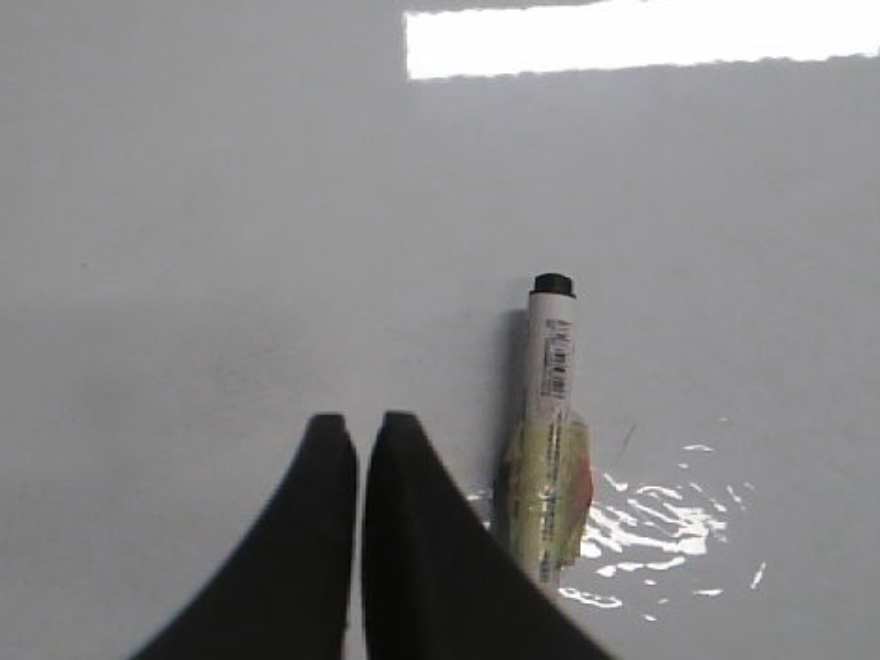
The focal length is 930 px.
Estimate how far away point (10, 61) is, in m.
0.346
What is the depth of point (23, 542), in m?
0.309
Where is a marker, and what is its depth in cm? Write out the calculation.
Pixel: (547, 451)
Edge pixels: (550, 274), (550, 587)
Size in the image = 587 - 274 = 313 px
Physical size ~ 9.7 cm
Depth = focal length * physical size / size in the image = 930 * 9.7 / 313 = 28.8 cm
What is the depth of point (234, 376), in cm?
32.4
